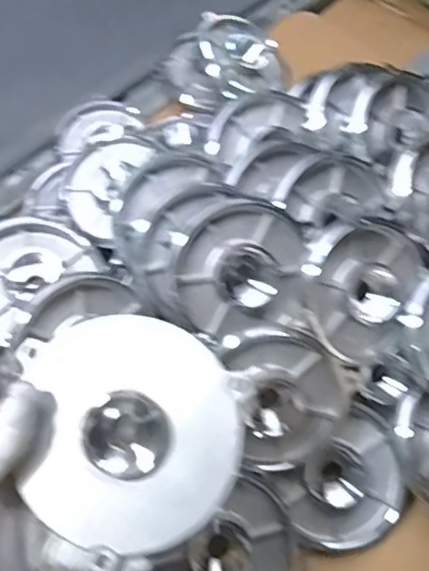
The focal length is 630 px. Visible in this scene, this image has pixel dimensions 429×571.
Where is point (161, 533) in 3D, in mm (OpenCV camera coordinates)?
(-25, 119, 303)

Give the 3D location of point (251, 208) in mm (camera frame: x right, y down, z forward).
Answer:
(27, -57, 467)

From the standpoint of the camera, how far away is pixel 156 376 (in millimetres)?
313

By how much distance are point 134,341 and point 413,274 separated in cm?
27.4

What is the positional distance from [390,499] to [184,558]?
0.16 metres

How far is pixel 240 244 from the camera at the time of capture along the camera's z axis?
1.524ft

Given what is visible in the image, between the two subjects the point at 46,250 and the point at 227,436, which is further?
the point at 46,250

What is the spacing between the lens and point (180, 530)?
0.992 feet

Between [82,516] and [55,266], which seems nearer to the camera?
[82,516]

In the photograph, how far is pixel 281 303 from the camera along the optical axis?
468mm

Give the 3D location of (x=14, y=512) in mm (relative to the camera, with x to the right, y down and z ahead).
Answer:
(-100, 113, 312)

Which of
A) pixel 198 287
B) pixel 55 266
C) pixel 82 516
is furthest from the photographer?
pixel 55 266

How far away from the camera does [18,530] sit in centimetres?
31.4

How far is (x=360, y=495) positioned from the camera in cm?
49.1

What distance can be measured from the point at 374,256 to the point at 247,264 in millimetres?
101

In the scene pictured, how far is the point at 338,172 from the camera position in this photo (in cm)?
51.2

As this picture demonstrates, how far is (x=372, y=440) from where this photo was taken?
506 millimetres

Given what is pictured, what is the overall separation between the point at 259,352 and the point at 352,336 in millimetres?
76

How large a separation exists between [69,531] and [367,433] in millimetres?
281

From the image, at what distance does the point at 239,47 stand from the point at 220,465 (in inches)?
21.07

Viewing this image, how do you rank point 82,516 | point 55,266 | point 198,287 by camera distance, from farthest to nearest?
point 55,266 > point 198,287 > point 82,516

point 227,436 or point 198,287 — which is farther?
point 198,287

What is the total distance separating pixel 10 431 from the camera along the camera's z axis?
291 mm
